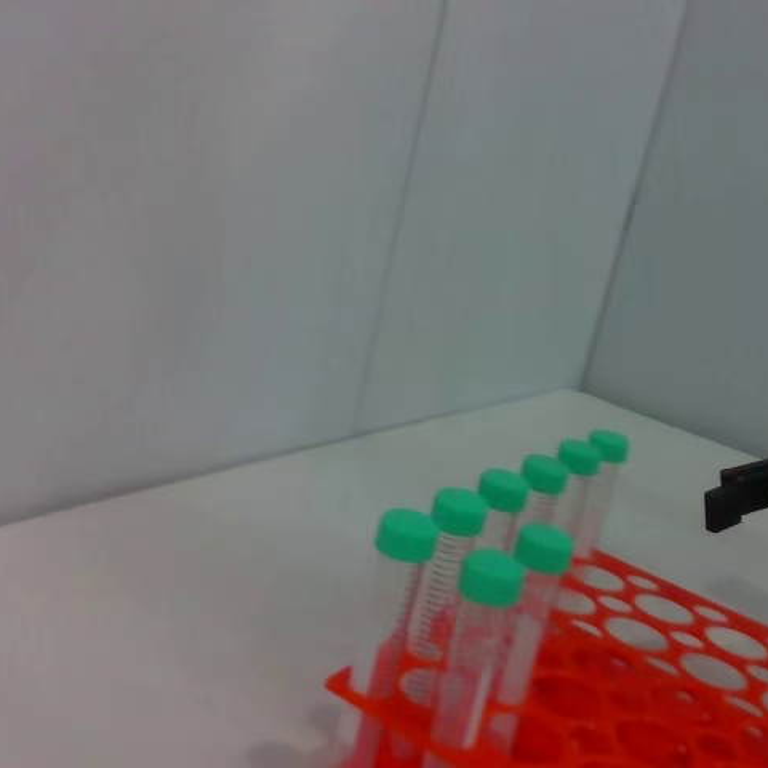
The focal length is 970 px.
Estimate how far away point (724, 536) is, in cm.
72.3
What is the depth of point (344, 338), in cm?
69.5
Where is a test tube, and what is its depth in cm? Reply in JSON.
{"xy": [493, 576], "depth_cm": 32.0}
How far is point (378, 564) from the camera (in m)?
0.341
